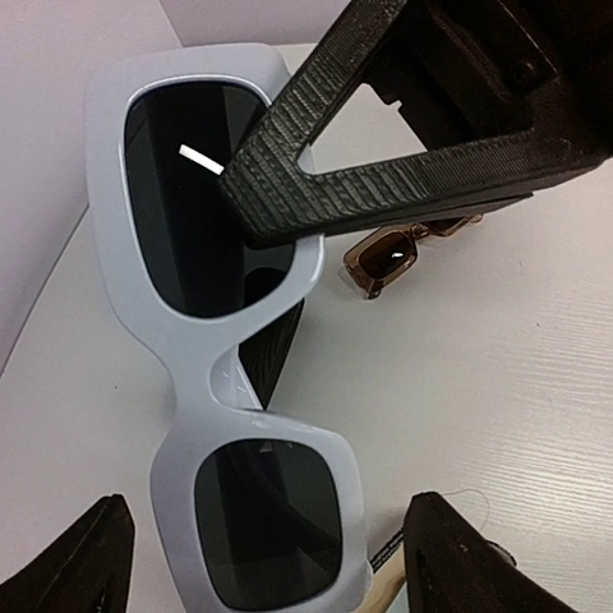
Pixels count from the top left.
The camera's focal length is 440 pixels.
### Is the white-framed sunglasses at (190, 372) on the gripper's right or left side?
Left

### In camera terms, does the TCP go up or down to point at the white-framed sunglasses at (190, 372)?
Up

